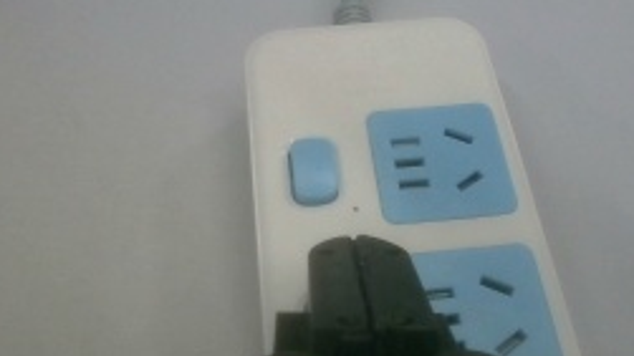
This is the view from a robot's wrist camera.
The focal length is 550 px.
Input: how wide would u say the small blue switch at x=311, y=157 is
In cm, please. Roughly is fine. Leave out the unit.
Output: 1
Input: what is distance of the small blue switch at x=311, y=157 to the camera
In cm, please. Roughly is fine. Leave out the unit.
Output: 14
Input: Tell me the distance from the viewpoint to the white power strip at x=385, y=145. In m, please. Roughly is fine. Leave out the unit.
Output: 0.14
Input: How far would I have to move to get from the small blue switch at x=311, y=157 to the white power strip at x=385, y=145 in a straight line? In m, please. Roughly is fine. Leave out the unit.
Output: 0.02
